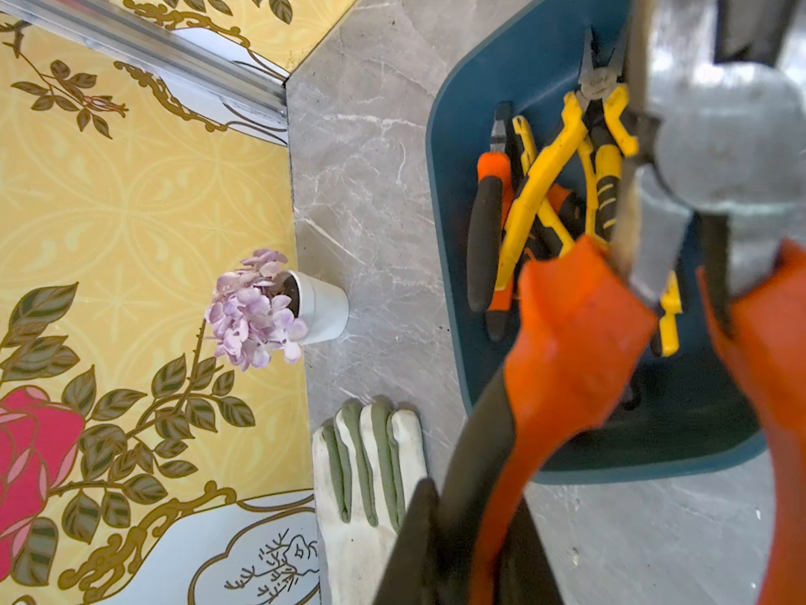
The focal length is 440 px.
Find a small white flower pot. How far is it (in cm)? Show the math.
Pixel: (322, 300)
Edge pixels: (314, 278), (327, 340)
Size in the image = √((327 − 314)² + (340 − 278)²) = 63 px
Actual size ≈ 5.8 cm
Distance from the camera = focal length × actual size ÷ size in the image = 440 × 5.8 ÷ 63 = 40.5 cm
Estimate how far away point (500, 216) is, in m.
0.262
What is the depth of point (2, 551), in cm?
33.3
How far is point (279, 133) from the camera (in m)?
0.616
